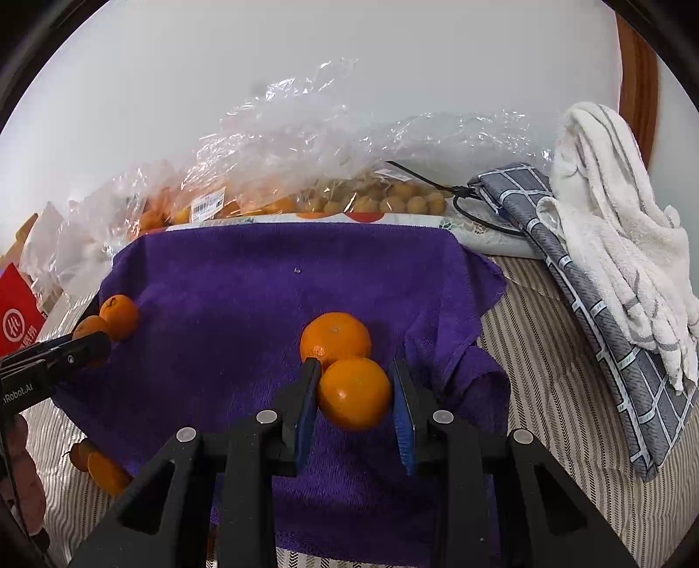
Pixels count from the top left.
Can you see whether the spot at pixel x=383, y=434 or the spot at pixel x=148, y=365 is farther from the camera? Tell me briefly.
=> The spot at pixel x=148, y=365 sits farther back.
Check the photo: how much farther is the spot at pixel x=576, y=370 than the spot at pixel x=502, y=447? Tell me briefly.
=> Depth difference is 7.8 centimeters.
Between the spot at pixel x=383, y=434 and the spot at pixel x=148, y=365, what's the distance? Tell me briefly.
=> Roughly 17.8 centimeters in a straight line.
Where along the depth axis is the spot at pixel x=443, y=78, counting from the camera? Tell me briefly.
=> Its depth is about 19.9 centimeters.
Does the spot at pixel x=322, y=382 fall at a range of less than 7 centimeters from the camera? (Y/N)
=> N
For this image, determine the depth of the spot at pixel x=215, y=333. Tell me briefly.
=> About 17.9 centimeters.
